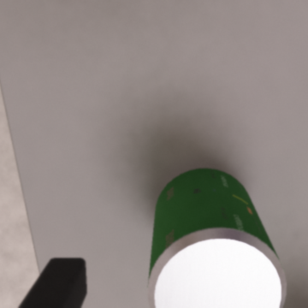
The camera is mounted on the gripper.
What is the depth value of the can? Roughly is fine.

About 22 centimetres.

